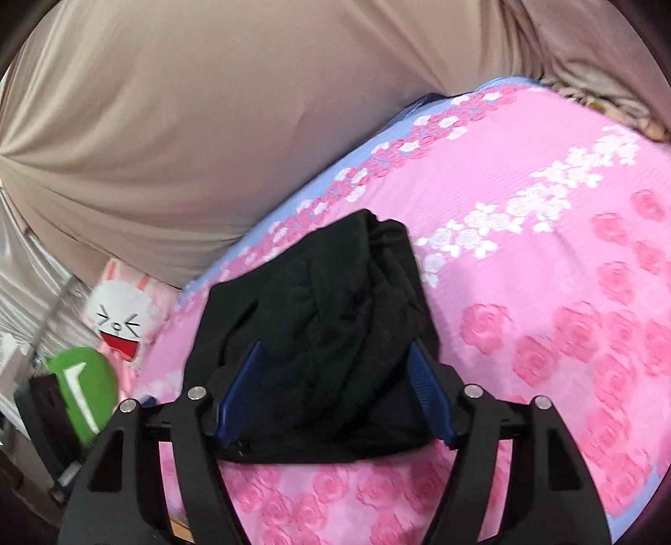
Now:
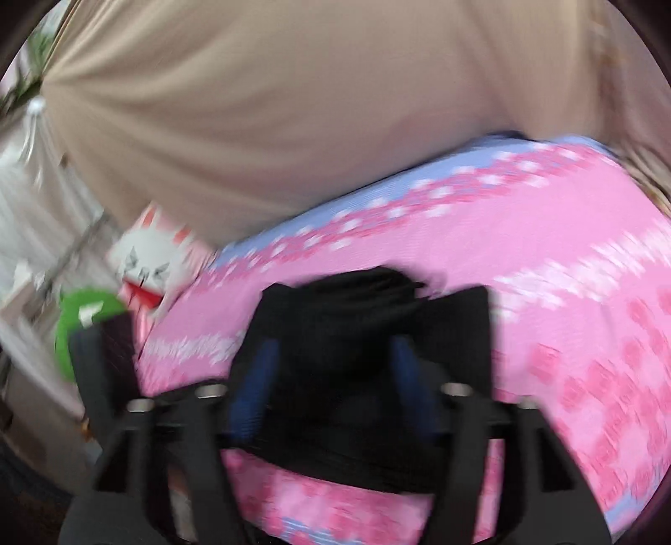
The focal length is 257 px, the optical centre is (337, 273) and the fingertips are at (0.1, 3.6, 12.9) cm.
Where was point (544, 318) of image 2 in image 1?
[480, 272]
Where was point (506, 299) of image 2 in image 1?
[430, 261]
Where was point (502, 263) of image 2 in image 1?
[424, 224]
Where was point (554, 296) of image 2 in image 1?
[488, 241]
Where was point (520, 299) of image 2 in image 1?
[446, 257]
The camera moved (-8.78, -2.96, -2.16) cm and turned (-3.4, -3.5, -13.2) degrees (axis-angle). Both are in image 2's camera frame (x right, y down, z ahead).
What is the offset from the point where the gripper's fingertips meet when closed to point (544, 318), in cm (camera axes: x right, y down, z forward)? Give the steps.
In image 1: (480, 272)
Lens distortion: too large to triangulate
Depth by eye: about 18.9 cm
Right of the camera: about 20.4 cm
Down from the camera: about 4.4 cm
Offset = (right, down, depth) - fingertips = (20.4, 4.4, 18.9) - (0.1, 3.6, 12.9) = (20.3, 0.8, 6.0) cm
Would the fingertips close on that exact spot? no
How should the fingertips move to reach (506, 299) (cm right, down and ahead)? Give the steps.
In image 1: (430, 261)
Lens distortion: too large to triangulate
Depth by eye: about 23.0 cm
Right of the camera: about 18.0 cm
Down from the camera: about 2.7 cm
Offset = (right, down, depth) - fingertips = (18.0, 2.7, 23.0) - (0.1, 3.6, 12.9) = (17.9, -0.9, 10.1) cm
Would the fingertips close on that exact spot? no
